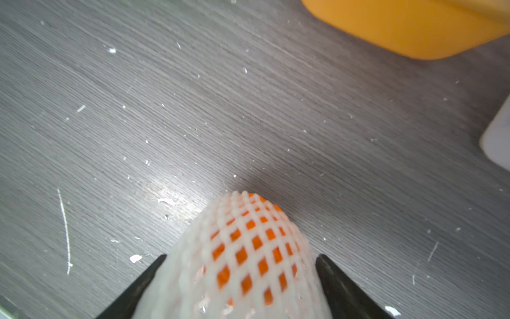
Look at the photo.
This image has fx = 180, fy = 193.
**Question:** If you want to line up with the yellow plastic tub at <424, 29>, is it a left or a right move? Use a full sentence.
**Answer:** Measured against the claw, the yellow plastic tub at <424, 29> lies right.

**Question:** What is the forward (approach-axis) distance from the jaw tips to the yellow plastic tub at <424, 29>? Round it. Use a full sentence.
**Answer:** Moving straight along its axis, the tool tip reaches the level of the yellow plastic tub at <424, 29> after 6 cm.

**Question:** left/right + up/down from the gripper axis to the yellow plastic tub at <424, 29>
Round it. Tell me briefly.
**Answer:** It's 10 cm to the right and 10 cm up.

